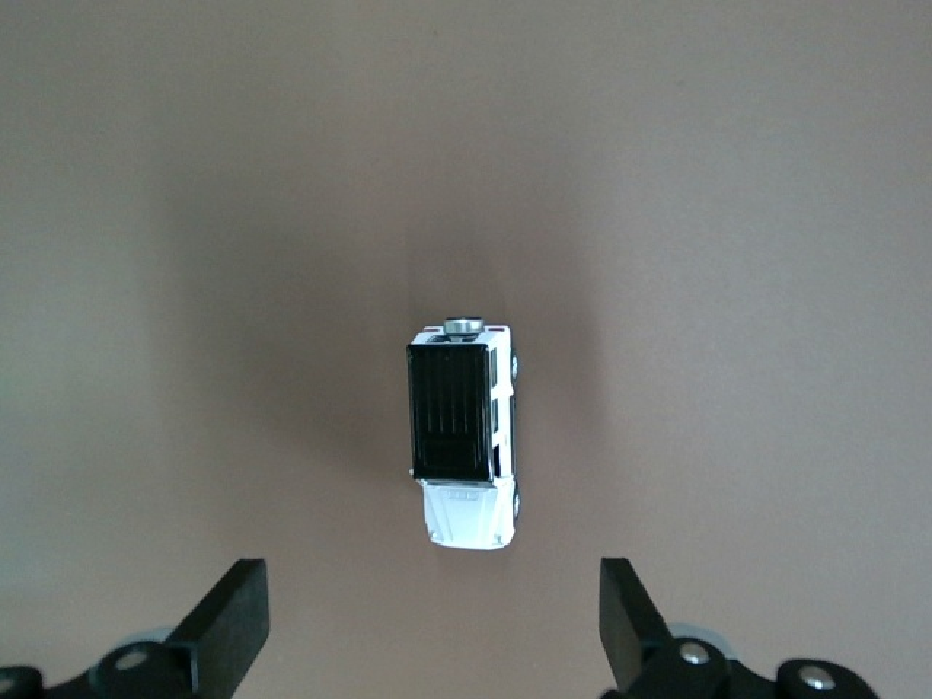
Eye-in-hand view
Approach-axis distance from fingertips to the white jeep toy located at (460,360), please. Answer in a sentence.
That'd be 4.5 inches.
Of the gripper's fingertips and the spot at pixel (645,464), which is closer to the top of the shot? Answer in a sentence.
The spot at pixel (645,464) is nearer the top of the shot than the gripper's fingertips.
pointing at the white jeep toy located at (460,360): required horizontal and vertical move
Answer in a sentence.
Move 0.2 inches to the right and 2.0 inches up.
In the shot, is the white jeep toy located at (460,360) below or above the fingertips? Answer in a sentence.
The white jeep toy located at (460,360) appears above the fingertips in the shot.
